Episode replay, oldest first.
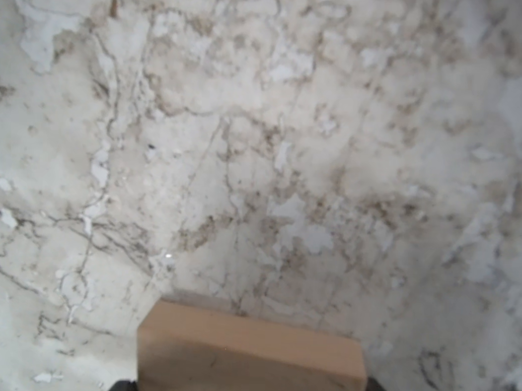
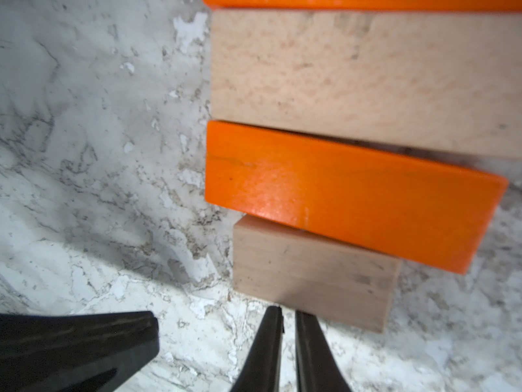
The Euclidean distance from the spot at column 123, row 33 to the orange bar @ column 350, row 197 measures 108 millimetres.
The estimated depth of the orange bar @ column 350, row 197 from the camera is 65 millimetres.
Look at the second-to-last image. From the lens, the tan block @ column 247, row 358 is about 81 millimetres away.
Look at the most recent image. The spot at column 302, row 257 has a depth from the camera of 76 millimetres.
